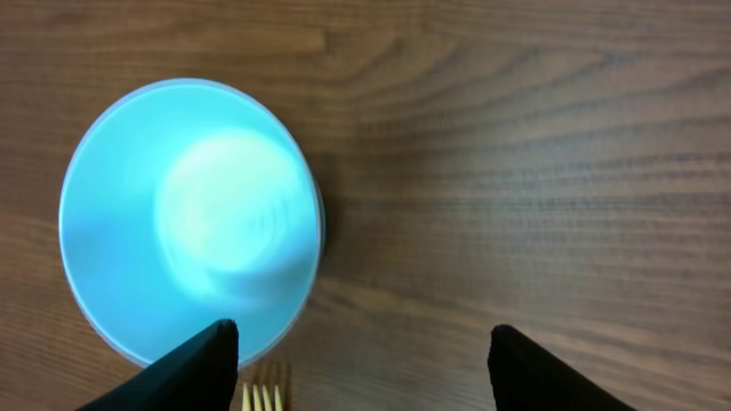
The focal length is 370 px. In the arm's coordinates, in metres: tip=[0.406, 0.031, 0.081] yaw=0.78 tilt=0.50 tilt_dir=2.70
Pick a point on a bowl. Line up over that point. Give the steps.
Bowl: pixel (191, 217)
Where the gripper would land: (398, 278)
Error right in the picture ≈ -0.110 m
Error up in the picture ≈ 0.029 m
Picture right, in the arm's axes = (cos(yaw), sin(yaw)) = (cos(0.78), sin(0.78)) = (0.711, 0.703)
Picture up, in the arm's axes = (-sin(yaw), cos(yaw)) = (-0.703, 0.711)
Move = error right × picture right + error up × picture up = -0.110 × (0.711, 0.703) + 0.029 × (-0.703, 0.711) = (-0.099, -0.057) m
Target = tip + move = (0.406, 0.031) + (-0.099, -0.057) = (0.307, -0.026) m
Distance to move = √((-0.099)² + (-0.057)²) = 0.114 m
Lined up before the move (within 0.02 m)? 0.114 ≥ 0.02, so no
